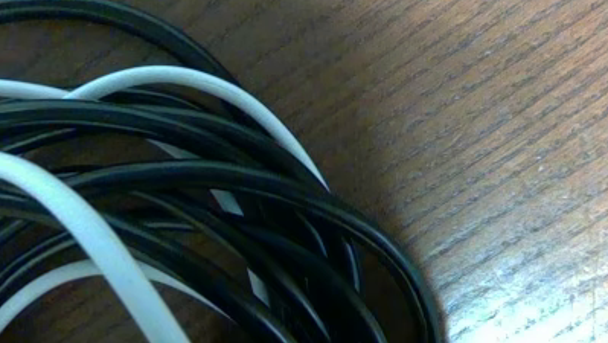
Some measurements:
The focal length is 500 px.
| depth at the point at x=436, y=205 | 3.7 inches |
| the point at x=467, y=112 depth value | 3.7 inches |
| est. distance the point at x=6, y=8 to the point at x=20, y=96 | 0.6 inches |
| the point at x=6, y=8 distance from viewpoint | 3.7 inches |
